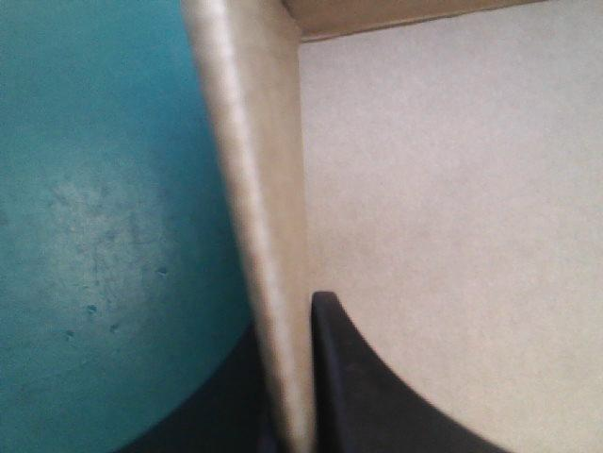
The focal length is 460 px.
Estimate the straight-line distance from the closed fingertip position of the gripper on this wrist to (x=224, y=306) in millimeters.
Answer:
51

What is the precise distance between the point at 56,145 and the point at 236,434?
124 millimetres

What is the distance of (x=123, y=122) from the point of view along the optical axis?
5.91 inches

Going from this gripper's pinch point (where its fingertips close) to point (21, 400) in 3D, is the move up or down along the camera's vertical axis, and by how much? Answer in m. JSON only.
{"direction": "down", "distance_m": 0.040}

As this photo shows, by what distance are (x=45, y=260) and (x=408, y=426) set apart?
5.47 inches

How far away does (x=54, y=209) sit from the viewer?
156 mm

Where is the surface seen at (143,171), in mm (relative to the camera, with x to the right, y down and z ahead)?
(-51, -11, 153)

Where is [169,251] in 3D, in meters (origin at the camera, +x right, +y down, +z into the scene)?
(-0.044, 0.016, 0.159)

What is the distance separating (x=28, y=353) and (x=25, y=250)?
0.125 feet

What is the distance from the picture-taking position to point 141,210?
0.156 m

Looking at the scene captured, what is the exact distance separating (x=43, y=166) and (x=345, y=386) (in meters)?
0.126

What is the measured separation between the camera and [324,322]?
9.7 cm

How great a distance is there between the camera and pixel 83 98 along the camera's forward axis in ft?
0.488

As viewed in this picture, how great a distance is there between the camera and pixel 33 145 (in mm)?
151

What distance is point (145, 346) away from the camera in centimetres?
16.6

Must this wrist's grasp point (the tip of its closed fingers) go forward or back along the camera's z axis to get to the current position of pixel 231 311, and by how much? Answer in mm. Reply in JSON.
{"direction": "forward", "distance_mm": 44}

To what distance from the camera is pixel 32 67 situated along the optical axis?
147mm

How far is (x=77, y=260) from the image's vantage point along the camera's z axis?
0.523ft

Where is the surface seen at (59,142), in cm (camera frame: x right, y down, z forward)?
(-7.7, -1.9, 15.1)

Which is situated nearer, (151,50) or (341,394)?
(341,394)

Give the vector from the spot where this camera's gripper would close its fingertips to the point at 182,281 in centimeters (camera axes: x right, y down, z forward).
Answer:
(-4.1, -0.4, 4.1)

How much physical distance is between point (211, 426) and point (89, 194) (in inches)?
4.43

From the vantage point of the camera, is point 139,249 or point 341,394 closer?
point 341,394

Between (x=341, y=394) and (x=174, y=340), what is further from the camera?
(x=174, y=340)

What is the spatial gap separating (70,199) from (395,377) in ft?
0.404
